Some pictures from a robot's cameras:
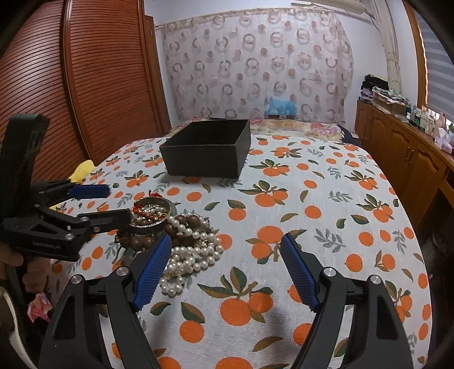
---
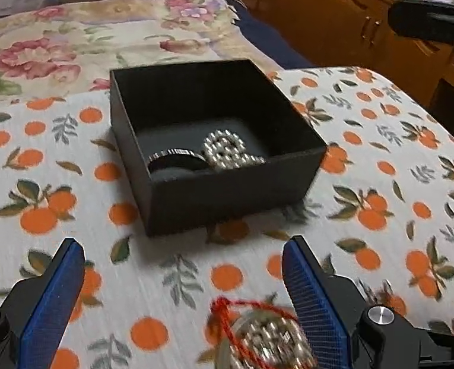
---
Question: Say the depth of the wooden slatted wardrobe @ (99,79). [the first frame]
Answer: 67.3 centimeters

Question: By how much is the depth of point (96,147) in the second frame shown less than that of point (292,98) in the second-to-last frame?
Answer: 146.2 centimeters

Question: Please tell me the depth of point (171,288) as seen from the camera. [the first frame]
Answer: 13.7 centimeters

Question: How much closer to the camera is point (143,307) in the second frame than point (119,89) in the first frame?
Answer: 65.5 centimeters

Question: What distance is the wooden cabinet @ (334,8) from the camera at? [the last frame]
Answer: 151.6 centimeters

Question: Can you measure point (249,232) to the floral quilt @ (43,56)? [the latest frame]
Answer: 95.2 centimeters

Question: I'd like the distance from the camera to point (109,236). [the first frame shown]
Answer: 19.9 centimeters

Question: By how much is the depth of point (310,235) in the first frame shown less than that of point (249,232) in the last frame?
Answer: 8.9 centimeters

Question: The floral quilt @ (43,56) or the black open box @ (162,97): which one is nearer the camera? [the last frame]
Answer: the black open box

